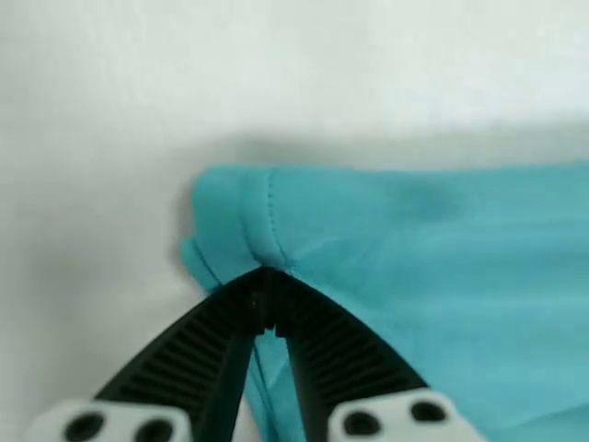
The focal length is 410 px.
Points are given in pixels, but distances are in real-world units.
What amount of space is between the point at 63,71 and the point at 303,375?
4.19 inches

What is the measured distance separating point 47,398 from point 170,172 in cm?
10.6

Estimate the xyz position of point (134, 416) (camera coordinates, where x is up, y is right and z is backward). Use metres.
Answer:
(-0.034, -0.028, -0.073)

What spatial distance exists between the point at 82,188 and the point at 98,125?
0.021 meters

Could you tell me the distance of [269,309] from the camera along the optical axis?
0.121m

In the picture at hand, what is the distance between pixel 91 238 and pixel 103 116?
41mm

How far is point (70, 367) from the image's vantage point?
6.18 inches

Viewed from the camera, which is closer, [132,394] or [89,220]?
[132,394]

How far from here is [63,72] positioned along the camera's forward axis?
12.0 cm

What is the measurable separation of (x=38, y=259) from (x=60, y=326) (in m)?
0.027

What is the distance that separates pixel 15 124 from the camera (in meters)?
0.125

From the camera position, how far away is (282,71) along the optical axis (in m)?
0.123

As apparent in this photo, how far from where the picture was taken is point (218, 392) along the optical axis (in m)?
0.085

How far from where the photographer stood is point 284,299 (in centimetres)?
11.4

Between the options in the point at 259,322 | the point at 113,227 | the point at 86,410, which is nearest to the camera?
the point at 86,410

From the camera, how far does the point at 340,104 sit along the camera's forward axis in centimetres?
12.8

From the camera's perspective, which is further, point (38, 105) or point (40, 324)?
point (40, 324)

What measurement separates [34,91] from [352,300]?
12.3cm

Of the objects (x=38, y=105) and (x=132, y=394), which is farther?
(x=38, y=105)

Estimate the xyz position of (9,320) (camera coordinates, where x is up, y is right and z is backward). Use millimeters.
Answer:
(-36, -102, -149)

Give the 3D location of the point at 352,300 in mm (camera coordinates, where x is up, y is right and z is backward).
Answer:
(-29, 21, -153)

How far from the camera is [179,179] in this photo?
0.435 feet

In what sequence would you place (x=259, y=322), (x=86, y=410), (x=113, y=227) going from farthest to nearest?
(x=113, y=227)
(x=259, y=322)
(x=86, y=410)
